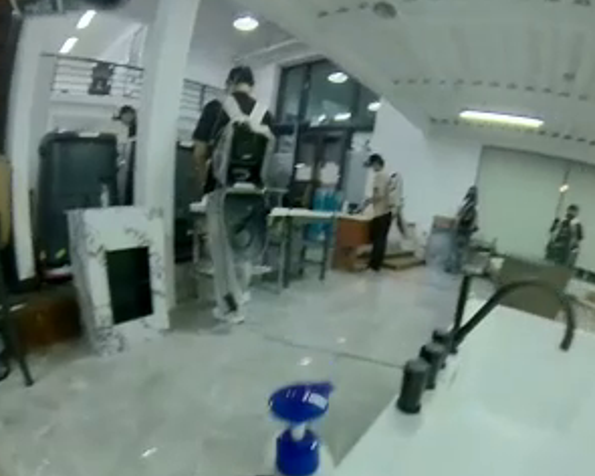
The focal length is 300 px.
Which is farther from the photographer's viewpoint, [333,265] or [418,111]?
[418,111]

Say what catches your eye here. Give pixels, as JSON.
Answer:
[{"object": "curved faucet", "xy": [493, 299]}, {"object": "bottle", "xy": [297, 462]}]

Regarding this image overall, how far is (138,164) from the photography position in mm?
2275

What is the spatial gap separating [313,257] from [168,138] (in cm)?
249.0

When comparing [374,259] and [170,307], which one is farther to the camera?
[374,259]

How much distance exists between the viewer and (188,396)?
130.7cm

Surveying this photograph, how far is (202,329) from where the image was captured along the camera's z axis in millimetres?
2071

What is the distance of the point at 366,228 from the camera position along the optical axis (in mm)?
4271

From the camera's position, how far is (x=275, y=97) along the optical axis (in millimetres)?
9698

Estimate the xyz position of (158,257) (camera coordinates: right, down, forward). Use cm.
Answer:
(-84.0, 8.6, 185.7)

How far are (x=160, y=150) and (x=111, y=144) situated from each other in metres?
0.40

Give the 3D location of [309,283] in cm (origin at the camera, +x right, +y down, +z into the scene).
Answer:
(12.9, 50.2, 344.2)

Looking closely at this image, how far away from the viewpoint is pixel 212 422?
3.733 ft

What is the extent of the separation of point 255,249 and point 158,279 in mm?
679

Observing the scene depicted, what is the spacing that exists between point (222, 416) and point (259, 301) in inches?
60.61

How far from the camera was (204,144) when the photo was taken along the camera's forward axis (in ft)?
6.65

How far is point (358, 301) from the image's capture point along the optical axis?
289.7cm

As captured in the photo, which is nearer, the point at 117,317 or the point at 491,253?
the point at 117,317
